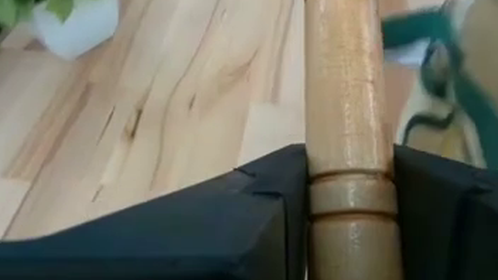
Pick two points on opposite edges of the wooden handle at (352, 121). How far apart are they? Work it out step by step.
Physical size: about 1.6 cm
Edges: (307, 125), (383, 120)
Size in pixels = sqrt((383 - 307)^2 + (125 - 120)^2) = 76 px
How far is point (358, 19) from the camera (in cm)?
10.4
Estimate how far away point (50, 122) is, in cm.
33.4
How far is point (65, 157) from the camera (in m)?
0.316
